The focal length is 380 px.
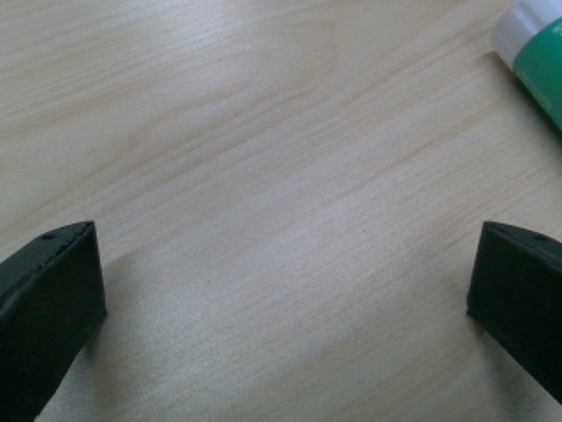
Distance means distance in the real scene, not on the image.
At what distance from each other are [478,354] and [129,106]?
12.5 centimetres

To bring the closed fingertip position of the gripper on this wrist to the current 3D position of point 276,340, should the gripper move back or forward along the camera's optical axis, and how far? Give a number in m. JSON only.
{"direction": "back", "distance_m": 0.019}

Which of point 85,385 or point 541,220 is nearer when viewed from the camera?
point 85,385

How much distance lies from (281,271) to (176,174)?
0.044m

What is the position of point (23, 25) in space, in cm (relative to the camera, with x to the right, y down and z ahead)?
(-10.1, -7.3, 14.0)

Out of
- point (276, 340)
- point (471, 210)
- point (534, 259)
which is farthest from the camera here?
point (471, 210)

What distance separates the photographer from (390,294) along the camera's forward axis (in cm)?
10.3

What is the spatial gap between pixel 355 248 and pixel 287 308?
2.6cm

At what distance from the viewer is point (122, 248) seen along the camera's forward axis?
0.102 m

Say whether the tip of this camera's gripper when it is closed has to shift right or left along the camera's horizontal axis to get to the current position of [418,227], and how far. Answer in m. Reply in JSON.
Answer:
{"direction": "right", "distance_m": 0.040}

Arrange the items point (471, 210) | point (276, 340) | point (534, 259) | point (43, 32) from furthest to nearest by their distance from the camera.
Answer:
point (43, 32) → point (471, 210) → point (276, 340) → point (534, 259)

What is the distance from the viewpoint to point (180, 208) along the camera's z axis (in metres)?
0.109

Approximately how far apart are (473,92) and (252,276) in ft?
0.332

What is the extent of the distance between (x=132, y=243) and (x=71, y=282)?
0.113 ft

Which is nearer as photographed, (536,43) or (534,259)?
(534,259)

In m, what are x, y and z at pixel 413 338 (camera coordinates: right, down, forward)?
(0.033, 0.032, 0.098)

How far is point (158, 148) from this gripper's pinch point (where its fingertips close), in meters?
0.047

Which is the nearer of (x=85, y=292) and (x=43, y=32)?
(x=85, y=292)

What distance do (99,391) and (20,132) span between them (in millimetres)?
86

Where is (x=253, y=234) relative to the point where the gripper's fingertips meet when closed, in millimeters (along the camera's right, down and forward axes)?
(-7, -1, -7)

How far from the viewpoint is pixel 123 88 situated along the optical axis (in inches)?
5.04

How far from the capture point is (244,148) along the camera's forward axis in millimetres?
120

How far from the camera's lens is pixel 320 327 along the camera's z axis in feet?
0.320

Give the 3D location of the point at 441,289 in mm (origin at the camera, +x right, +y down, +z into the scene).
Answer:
(42, 21, 105)

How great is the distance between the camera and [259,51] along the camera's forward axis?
140 millimetres

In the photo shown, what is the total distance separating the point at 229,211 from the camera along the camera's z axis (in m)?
0.110

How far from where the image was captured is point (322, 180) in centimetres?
11.7
